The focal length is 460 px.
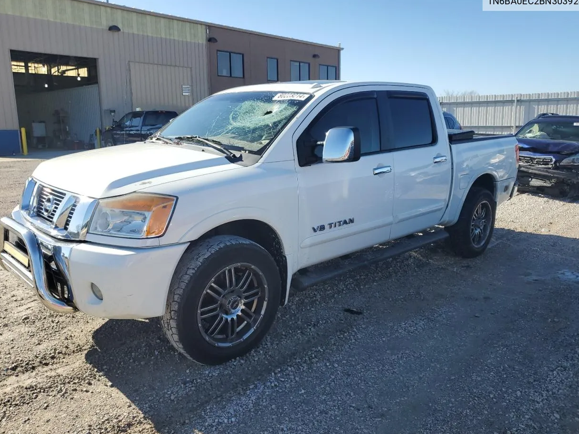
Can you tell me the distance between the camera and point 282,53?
99.3 feet

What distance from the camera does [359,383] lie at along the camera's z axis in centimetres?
310

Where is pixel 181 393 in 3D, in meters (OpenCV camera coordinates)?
(-0.69, 1.13, 2.94)

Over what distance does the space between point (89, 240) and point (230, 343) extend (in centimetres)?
118

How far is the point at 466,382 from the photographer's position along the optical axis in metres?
3.13

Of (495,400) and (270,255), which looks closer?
(495,400)

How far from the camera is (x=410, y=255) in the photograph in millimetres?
5845

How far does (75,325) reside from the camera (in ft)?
12.3

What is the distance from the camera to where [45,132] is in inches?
1051

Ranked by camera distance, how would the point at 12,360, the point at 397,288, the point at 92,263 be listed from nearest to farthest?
1. the point at 92,263
2. the point at 12,360
3. the point at 397,288

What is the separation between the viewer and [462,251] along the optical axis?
5.57 metres

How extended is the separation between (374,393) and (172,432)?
1272 millimetres

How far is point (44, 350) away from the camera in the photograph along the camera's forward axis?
336cm

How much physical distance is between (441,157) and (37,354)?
4.11 m

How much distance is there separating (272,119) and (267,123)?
0.06 meters

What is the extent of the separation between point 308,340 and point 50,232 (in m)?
2.02

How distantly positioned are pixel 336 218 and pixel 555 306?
92.9 inches

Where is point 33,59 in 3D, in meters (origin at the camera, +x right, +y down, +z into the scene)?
(-14.71, -9.06, 26.49)

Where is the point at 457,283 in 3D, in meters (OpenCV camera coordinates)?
(1.80, 0.72, 4.95)

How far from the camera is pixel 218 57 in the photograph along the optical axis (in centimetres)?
2728

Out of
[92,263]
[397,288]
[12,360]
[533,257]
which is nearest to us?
[92,263]

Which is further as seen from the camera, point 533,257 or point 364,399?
point 533,257

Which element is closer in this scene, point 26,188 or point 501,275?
point 26,188
